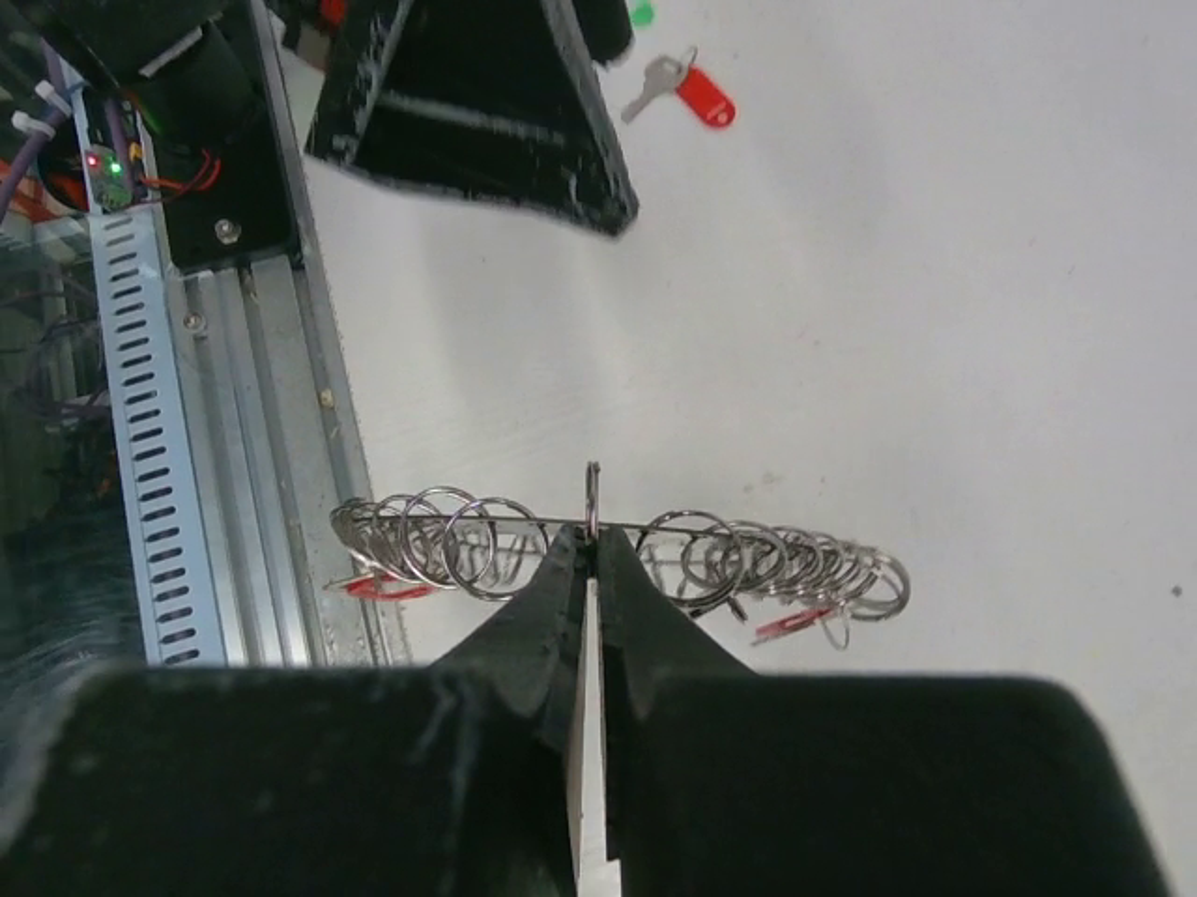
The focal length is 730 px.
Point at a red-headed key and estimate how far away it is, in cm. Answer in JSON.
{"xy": [700, 92], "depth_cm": 43.7}
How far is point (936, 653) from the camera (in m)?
0.362
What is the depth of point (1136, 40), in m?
0.450
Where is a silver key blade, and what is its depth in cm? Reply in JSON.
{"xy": [663, 73], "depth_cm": 44.2}
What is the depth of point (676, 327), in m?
0.403
